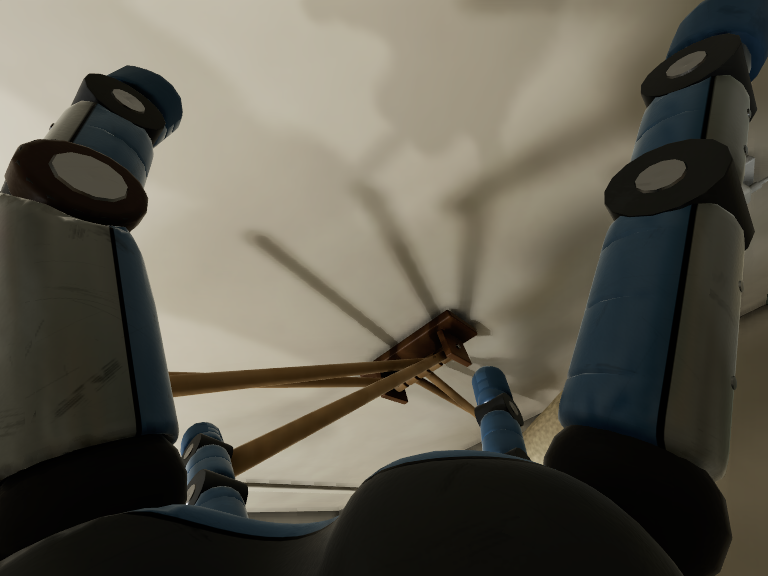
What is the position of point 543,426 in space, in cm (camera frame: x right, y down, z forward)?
(21.7, 18.9, 45.7)

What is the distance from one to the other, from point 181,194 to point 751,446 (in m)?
1.234

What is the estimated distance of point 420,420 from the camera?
0.921 metres

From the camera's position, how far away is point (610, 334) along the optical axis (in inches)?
2.27

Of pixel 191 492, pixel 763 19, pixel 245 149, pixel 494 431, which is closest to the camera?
pixel 763 19

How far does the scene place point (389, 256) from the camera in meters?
0.464

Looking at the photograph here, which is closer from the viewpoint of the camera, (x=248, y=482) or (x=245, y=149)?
(x=245, y=149)

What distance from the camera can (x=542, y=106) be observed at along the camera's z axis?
35.8 cm

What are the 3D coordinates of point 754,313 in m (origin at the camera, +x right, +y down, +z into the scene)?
(0.955, 0.066, 0.865)

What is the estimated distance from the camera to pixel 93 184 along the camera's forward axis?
0.225 ft

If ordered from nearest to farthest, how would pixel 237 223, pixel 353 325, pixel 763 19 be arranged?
pixel 763 19, pixel 237 223, pixel 353 325

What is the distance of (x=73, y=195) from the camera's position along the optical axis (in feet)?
0.211

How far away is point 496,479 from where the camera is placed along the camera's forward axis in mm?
32

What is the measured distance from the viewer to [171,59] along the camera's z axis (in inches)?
10.44

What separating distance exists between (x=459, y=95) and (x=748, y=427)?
1.049 m

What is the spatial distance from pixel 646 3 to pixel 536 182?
0.181 meters

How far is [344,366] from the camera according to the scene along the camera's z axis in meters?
0.391

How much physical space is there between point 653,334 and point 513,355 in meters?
0.764

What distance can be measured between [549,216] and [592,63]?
187 millimetres

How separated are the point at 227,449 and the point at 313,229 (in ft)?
0.893

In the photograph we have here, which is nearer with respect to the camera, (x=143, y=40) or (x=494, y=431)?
(x=494, y=431)

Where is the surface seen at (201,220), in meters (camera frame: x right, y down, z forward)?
(-0.200, -0.074, 0.367)

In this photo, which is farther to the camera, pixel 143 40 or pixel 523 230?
pixel 523 230
